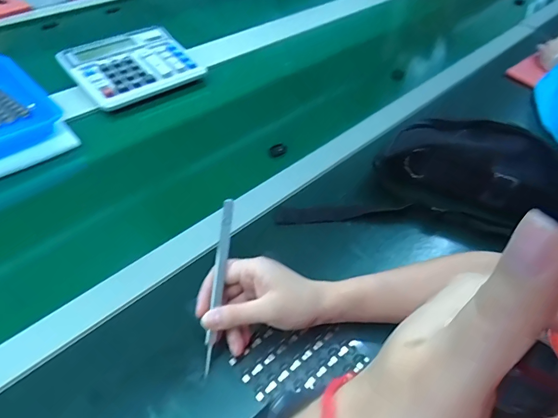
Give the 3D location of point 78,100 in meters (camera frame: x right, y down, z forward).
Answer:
(-0.318, -0.175, 0.641)

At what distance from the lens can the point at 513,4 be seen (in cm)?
101.6

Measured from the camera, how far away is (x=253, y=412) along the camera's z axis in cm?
33.5

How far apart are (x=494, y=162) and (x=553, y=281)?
0.439 metres

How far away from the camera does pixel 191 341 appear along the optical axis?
15.08 inches

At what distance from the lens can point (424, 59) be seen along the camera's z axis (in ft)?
4.687

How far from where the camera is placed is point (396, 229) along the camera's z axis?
1.548 feet

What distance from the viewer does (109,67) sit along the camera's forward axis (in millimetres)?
673

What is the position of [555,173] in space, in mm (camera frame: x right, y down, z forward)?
(360, -46, 461)

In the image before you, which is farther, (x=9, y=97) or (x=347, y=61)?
(x=347, y=61)

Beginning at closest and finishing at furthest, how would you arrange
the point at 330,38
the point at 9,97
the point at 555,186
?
the point at 555,186 < the point at 9,97 < the point at 330,38

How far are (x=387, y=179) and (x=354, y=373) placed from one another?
0.251 meters

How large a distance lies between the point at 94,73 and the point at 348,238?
0.510 m

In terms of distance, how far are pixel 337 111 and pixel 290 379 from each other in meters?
1.539

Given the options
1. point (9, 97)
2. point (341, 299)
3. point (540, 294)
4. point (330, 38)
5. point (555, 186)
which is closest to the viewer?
point (540, 294)

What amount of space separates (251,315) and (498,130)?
15.29 inches

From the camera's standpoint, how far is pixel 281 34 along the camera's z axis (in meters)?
1.467

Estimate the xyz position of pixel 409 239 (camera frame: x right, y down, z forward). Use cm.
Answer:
(16.4, 3.9, 46.0)

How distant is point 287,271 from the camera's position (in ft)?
1.204

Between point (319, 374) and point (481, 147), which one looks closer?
point (319, 374)

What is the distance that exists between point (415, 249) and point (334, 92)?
1.348 meters

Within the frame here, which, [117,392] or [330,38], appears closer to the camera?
[117,392]

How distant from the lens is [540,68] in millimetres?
736
